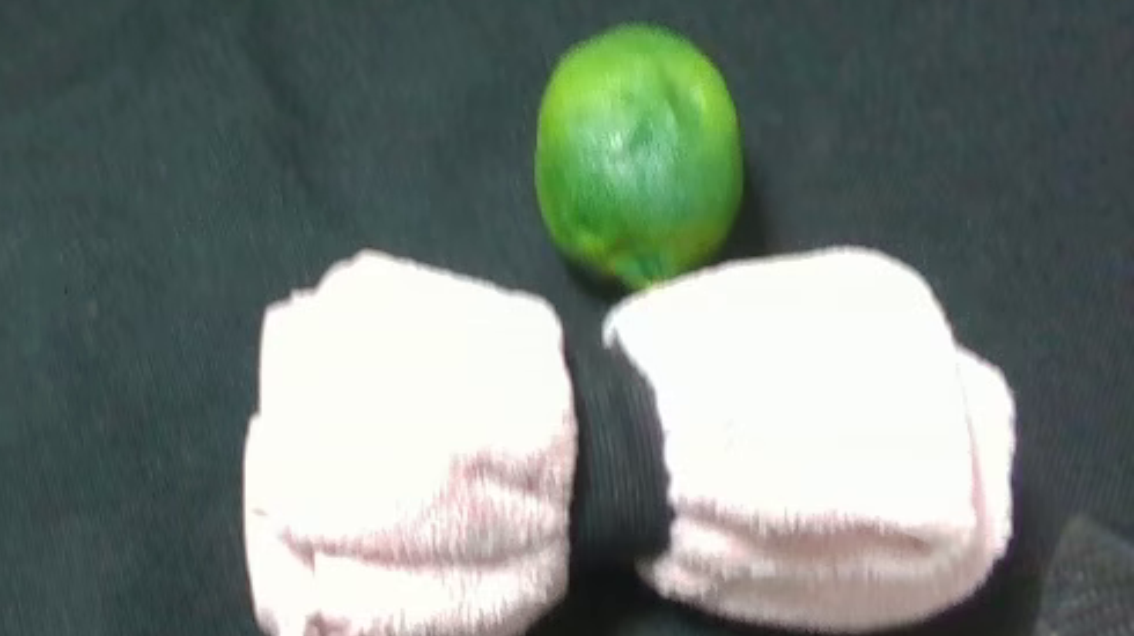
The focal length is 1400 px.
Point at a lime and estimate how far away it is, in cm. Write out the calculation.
Pixel: (637, 165)
Edge pixels: (535, 157), (741, 157)
Size in the image = 741 − 535 = 206 px
Real size ≈ 5.8 cm
Depth = focal length × real size / size in the image = 1400 × 5.8 / 206 = 39.4 cm
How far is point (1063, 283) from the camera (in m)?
0.43
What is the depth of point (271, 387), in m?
0.33
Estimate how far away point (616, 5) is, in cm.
49.6
